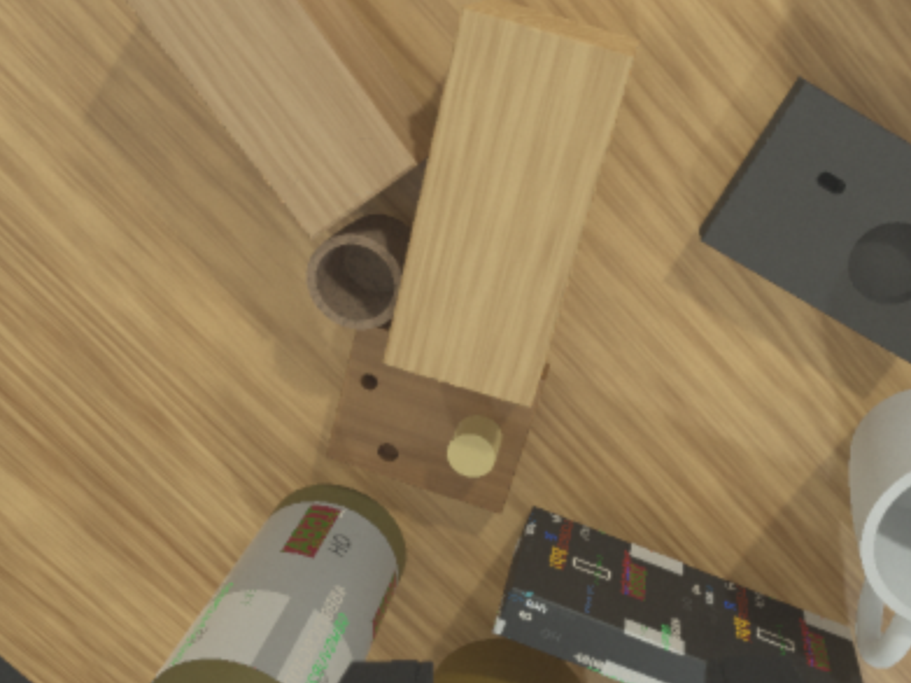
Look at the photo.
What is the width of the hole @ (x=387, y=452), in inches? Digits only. 0.4
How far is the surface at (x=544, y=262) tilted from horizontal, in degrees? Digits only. 0
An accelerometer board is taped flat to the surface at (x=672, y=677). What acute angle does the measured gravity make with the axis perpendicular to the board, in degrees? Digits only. 0
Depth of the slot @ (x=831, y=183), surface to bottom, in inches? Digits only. 0.4
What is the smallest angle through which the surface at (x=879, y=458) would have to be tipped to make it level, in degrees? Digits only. 85
